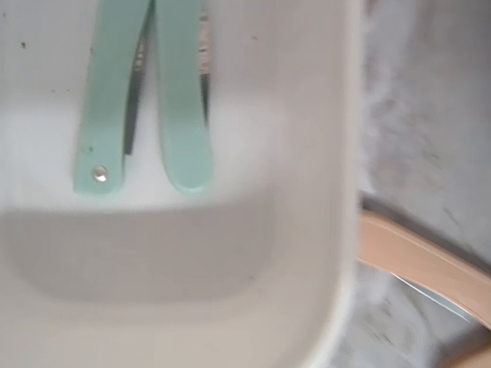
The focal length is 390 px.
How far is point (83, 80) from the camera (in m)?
0.18
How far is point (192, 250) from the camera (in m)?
0.19
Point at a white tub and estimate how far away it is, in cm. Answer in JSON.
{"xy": [161, 306], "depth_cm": 19.3}
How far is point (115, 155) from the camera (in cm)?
18.6
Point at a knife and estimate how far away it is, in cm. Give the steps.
Pixel: (434, 272)
Endpoints: (429, 297), (452, 254)
Size in the image = sqrt((452 - 429)**2 + (297 - 254)**2) = 49 px
Actual size ~ 2.1 cm
Distance from the camera = focal length * actual size / size in the image = 390 * 2.1 / 49 = 16.7 cm
